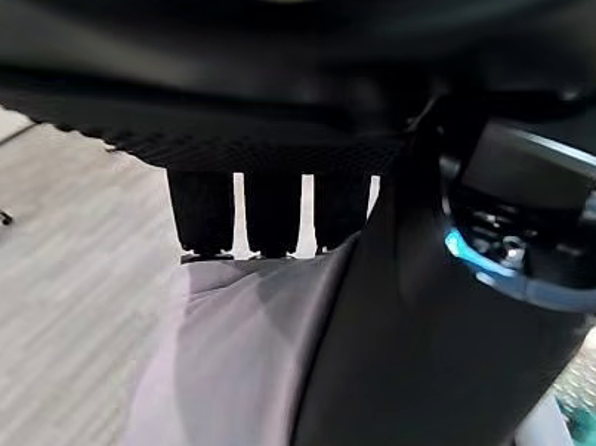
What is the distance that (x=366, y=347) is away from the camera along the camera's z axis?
7.2 cm

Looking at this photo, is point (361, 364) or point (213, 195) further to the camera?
point (213, 195)

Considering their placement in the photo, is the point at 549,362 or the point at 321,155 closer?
the point at 549,362

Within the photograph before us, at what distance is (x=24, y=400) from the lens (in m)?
1.479

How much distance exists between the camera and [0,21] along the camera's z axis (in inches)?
2.09

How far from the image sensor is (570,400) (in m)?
0.401

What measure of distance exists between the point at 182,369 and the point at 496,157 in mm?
75

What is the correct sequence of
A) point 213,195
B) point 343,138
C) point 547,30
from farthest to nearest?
point 213,195 → point 343,138 → point 547,30

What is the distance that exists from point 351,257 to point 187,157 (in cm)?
3.8

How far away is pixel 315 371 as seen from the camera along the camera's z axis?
0.269 feet

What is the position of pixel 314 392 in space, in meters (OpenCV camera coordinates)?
(0.003, 0.031, 0.081)

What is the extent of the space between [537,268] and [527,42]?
0.028m

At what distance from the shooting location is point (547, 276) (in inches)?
2.30

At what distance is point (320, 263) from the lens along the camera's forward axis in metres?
0.087

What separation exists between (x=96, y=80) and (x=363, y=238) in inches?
1.77

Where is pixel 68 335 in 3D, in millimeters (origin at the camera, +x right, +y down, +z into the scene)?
(-859, 427, 1709)

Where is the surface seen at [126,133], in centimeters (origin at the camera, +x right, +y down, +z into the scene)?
(-2.8, -1.4, 7.6)

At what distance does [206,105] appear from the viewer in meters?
0.065

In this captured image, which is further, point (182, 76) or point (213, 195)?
point (213, 195)

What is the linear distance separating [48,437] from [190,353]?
1.529m

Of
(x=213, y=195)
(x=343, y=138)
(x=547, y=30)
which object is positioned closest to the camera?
(x=547, y=30)

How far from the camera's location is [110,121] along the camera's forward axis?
0.226ft
